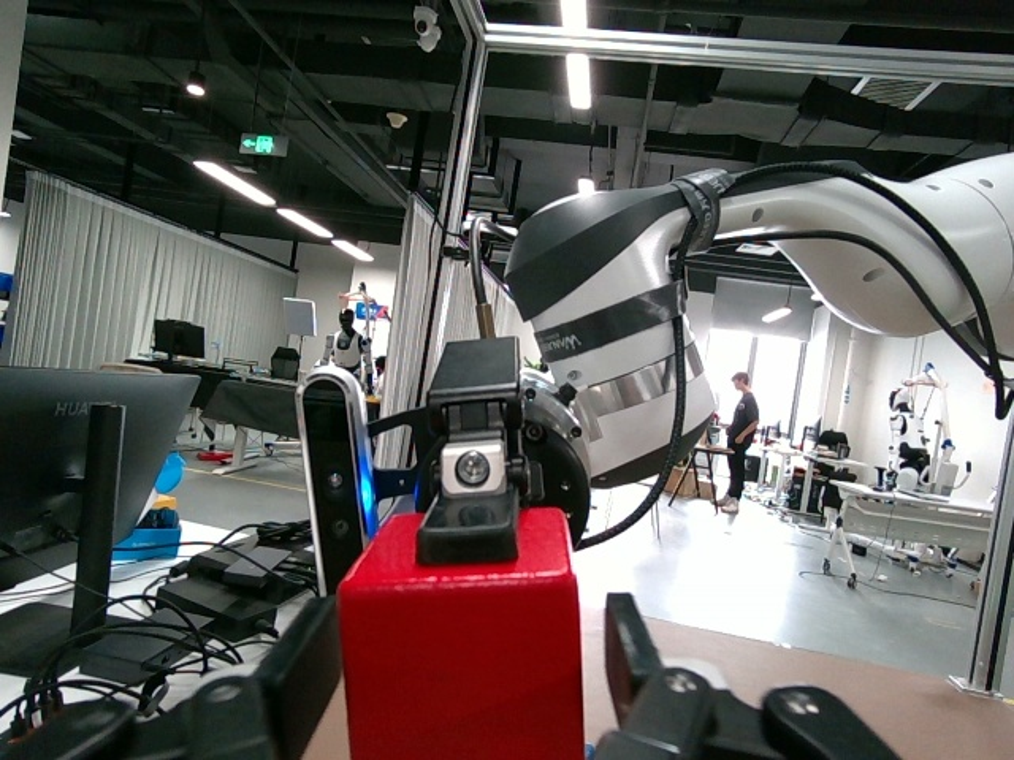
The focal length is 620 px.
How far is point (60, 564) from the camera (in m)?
0.862
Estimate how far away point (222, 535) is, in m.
1.353
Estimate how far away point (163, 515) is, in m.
1.303
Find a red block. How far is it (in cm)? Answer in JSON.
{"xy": [460, 653], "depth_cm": 13.7}
